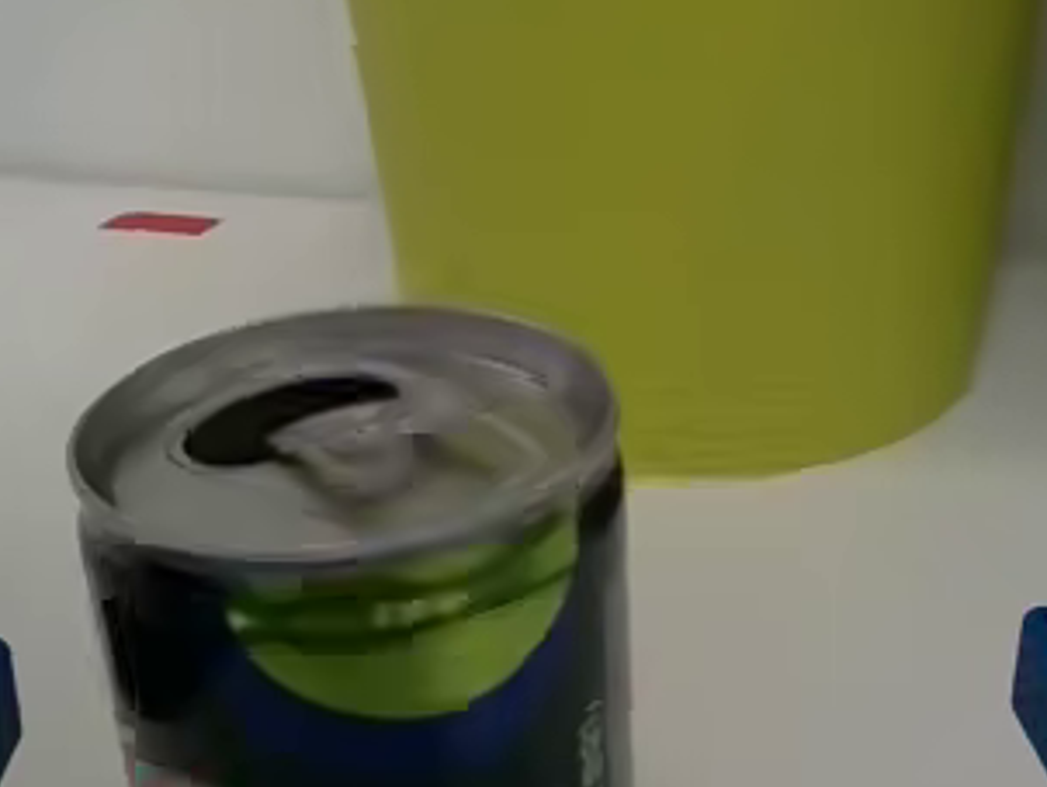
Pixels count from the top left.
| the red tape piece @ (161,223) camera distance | 53 centimeters |
